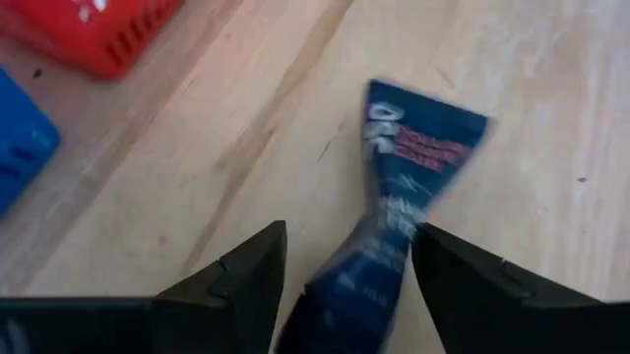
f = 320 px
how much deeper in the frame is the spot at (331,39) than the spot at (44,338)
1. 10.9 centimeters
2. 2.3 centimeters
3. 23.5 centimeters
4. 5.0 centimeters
1.

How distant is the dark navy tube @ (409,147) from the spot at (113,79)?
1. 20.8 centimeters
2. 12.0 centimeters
2.

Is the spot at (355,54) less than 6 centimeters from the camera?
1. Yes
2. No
2.

